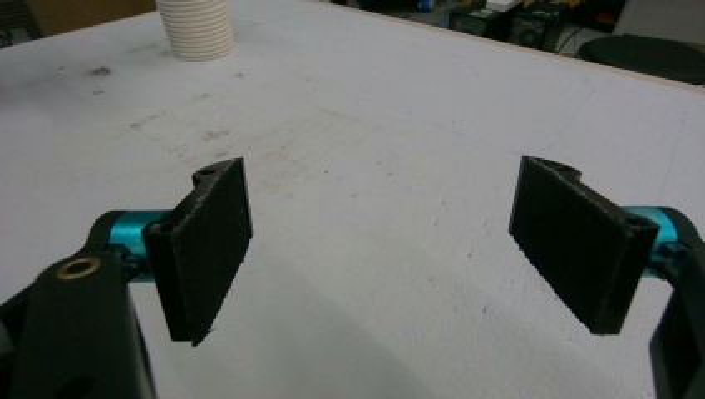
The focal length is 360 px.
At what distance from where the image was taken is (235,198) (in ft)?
0.34

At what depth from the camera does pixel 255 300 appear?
17.8 centimetres

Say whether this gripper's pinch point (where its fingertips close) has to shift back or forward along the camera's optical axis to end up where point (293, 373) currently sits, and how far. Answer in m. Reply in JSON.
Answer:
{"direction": "forward", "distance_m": 0.040}

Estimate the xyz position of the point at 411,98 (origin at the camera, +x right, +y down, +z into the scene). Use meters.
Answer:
(0.054, -0.091, 0.330)

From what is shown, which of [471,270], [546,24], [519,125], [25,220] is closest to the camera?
[471,270]

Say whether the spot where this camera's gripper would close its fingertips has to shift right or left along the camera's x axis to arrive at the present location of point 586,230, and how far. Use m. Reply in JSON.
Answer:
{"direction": "right", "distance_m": 0.044}

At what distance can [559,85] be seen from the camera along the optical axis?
0.34 meters

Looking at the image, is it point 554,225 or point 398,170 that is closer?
point 554,225

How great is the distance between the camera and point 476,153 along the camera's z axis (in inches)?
10.43

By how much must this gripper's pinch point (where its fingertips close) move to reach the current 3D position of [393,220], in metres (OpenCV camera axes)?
(0.016, 0.006, 0.105)

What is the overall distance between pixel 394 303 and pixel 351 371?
0.126 ft

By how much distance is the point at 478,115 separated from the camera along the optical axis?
12.06 inches

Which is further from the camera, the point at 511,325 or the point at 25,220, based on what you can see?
the point at 25,220

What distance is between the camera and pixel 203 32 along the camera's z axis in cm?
39.3

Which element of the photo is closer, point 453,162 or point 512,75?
point 453,162

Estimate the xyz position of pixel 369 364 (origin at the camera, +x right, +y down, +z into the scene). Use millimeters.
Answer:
(8, 71, 154)

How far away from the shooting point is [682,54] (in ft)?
3.07

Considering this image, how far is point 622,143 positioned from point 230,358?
0.996ft

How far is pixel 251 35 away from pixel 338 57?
139 mm

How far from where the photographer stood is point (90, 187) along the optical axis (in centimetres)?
24.6

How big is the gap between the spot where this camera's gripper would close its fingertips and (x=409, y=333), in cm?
7.7

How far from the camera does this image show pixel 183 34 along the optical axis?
39.0 cm

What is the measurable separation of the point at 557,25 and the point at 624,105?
61.18 inches

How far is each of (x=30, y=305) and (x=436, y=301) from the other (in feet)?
0.51

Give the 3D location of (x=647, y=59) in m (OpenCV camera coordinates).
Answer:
(0.756, -0.358, 0.918)

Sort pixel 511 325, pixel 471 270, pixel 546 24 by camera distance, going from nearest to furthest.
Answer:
1. pixel 511 325
2. pixel 471 270
3. pixel 546 24

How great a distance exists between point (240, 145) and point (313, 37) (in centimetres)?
24.6
